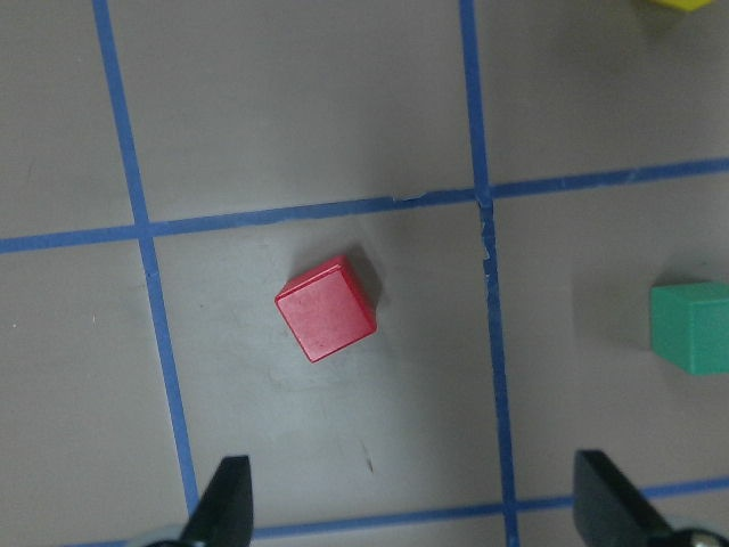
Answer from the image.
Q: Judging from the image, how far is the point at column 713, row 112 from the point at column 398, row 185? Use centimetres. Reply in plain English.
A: The segment joining the point at column 713, row 112 and the point at column 398, row 185 has a length of 22.0 cm.
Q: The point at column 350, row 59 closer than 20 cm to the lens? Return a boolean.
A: False
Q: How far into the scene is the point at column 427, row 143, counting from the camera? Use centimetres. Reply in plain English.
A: The point at column 427, row 143 sits 36.1 cm from the camera.
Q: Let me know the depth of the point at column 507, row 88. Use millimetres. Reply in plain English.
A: From where the picture was taken, the point at column 507, row 88 is about 355 mm away.
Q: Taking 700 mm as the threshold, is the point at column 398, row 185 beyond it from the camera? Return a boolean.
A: False
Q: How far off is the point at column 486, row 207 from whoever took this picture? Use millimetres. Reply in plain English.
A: Along the camera's viewing axis, the point at column 486, row 207 is 369 mm out.
